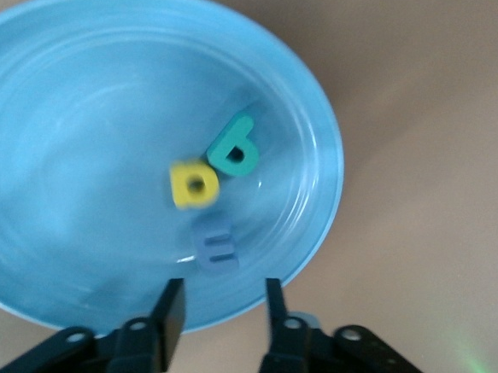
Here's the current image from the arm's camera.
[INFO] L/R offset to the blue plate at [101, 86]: left by 5.6 cm
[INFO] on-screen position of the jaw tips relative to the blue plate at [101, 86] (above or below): below
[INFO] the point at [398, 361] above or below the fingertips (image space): below
